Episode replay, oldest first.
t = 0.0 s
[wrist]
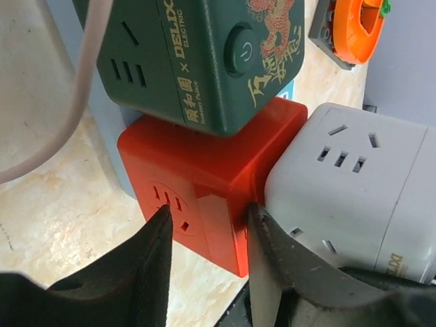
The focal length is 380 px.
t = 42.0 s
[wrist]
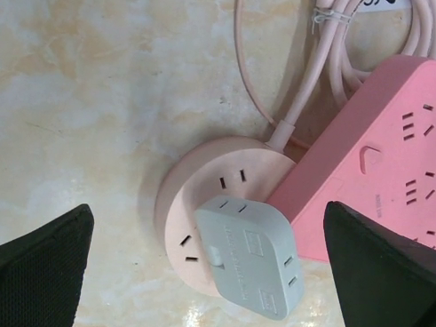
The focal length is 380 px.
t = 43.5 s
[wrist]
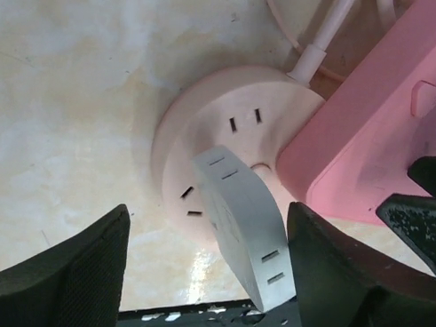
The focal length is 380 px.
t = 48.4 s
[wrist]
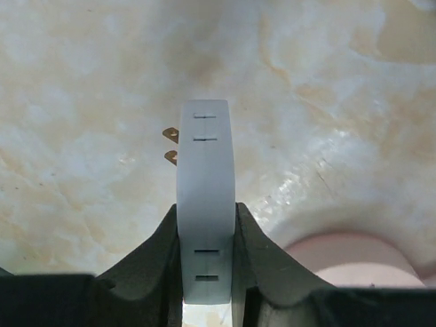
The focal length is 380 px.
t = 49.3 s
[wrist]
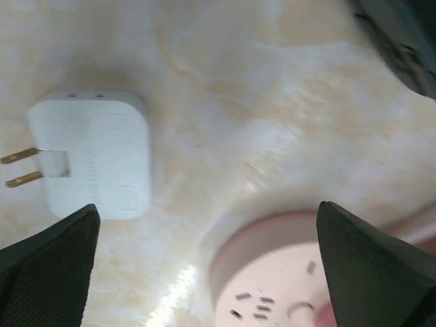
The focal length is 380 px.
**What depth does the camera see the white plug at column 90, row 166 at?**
approximately 18.3 centimetres

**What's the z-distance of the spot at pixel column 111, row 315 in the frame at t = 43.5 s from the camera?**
approximately 11.7 centimetres

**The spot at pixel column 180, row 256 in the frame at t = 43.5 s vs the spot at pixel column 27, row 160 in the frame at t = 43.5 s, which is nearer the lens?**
the spot at pixel column 27, row 160 in the frame at t = 43.5 s

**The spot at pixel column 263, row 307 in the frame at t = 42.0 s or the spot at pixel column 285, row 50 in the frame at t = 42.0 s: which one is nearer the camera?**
the spot at pixel column 263, row 307 in the frame at t = 42.0 s

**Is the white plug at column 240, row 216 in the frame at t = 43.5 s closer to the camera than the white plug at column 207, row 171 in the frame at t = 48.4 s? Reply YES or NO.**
NO

